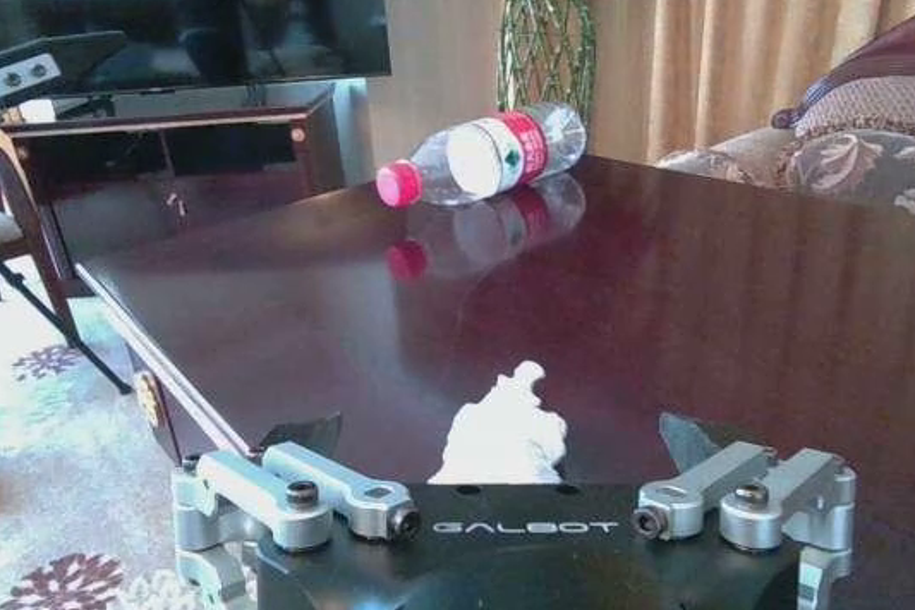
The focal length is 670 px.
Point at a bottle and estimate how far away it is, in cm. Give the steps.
Position in the image: (471, 162)
Edges: (469, 122), (492, 193)
Size in pixels = sqrt((492 - 469)^2 + (193 - 122)^2) = 75 px
Physical size: about 5.9 cm
Distance from the camera = focal length * physical size / size in pixels = 670 * 5.9 / 75 = 52.7 cm
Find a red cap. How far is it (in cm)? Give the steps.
Position in the image: (399, 179)
Edges: (392, 164), (406, 205)
Size in pixels = sqrt((406 - 392)^2 + (205 - 164)^2) = 43 px
Physical size: about 3.1 cm
Distance from the camera = focal length * physical size / size in pixels = 670 * 3.1 / 43 = 48.3 cm
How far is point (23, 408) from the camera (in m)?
1.805
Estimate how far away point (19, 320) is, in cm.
232.8
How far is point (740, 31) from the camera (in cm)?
222.5
